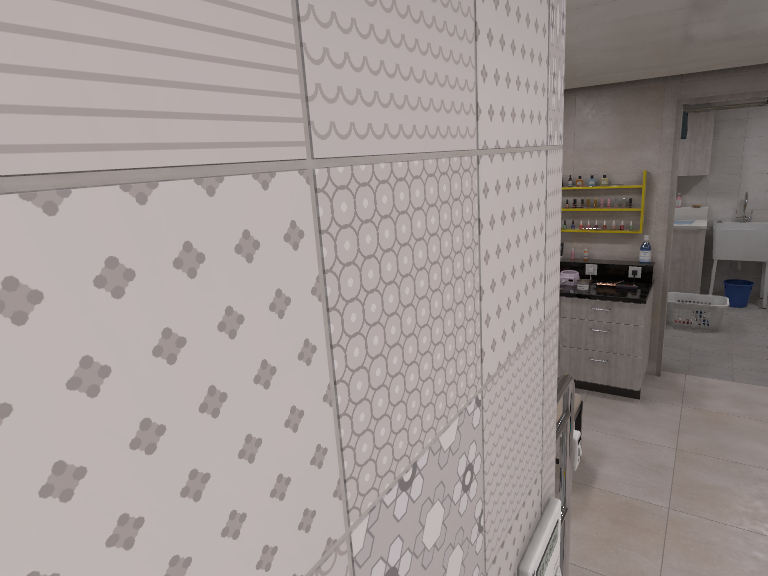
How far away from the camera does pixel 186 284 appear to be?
0.185 m

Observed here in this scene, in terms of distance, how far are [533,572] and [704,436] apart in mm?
3199

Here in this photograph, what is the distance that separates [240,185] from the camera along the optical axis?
202 mm

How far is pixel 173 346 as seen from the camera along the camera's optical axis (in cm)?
18.2

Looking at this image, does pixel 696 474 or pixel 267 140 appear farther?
pixel 696 474

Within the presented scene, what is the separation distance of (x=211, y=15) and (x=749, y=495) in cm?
334.7

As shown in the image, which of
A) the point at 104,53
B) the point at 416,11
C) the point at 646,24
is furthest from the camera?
the point at 646,24

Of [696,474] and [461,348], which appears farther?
[696,474]

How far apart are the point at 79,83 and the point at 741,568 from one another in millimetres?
2912

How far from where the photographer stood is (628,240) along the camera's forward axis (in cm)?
385.6

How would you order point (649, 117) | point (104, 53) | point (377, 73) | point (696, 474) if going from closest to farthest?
point (104, 53) < point (377, 73) < point (696, 474) < point (649, 117)

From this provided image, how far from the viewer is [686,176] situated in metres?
5.900

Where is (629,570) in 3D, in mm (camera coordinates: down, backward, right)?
(1253, -2195, 1089)

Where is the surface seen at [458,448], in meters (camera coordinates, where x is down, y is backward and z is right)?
(0.136, -0.419, 0.063)

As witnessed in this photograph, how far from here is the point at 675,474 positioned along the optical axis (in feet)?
9.196

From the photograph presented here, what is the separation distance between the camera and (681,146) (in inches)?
219.92

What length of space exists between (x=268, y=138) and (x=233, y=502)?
15.7 cm

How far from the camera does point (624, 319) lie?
347.5 centimetres

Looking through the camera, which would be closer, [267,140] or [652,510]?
[267,140]

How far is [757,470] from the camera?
2.789 metres

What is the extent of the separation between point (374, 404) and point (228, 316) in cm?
12.9

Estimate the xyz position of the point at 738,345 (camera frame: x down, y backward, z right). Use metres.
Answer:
(0.518, -4.461, 3.196)

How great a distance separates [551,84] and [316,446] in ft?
1.609
